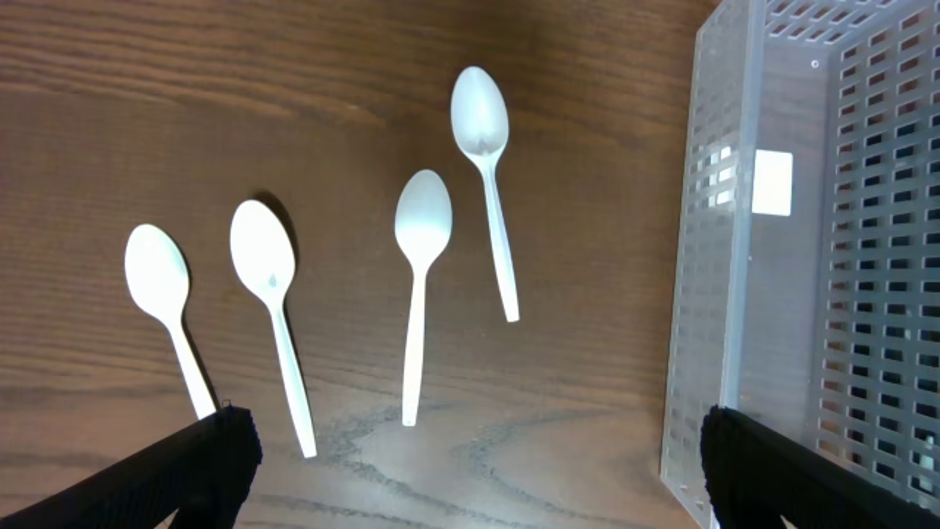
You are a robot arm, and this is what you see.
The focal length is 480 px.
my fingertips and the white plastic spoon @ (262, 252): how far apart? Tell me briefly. Something like 0.253 m.
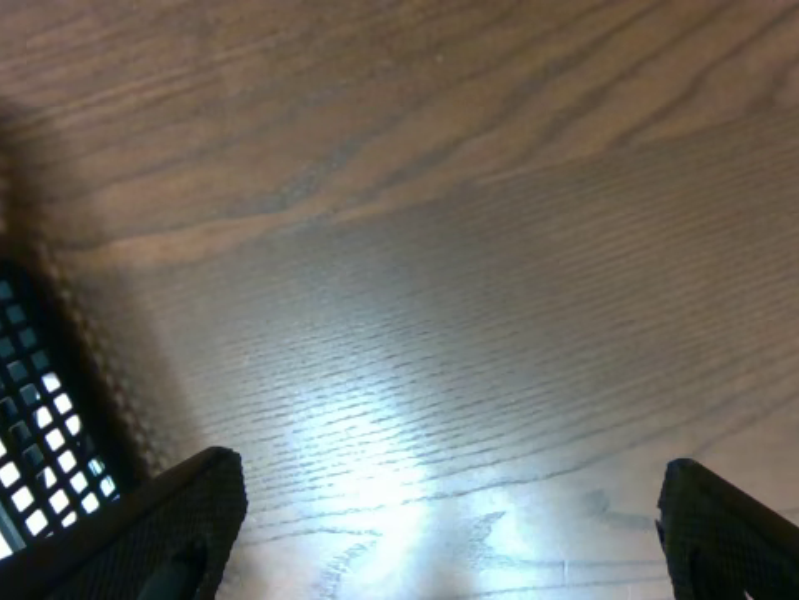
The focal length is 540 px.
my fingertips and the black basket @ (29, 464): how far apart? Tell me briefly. Something like 0.235 m.
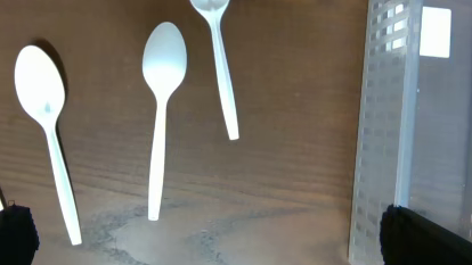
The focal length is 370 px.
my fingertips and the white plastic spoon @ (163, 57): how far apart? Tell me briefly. Something like 0.232 m.
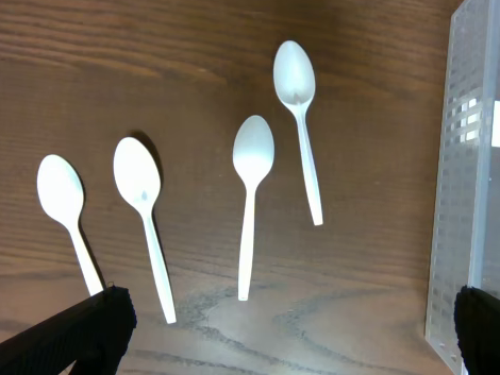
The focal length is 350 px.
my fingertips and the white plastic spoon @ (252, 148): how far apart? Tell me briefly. Something like 0.232 m.
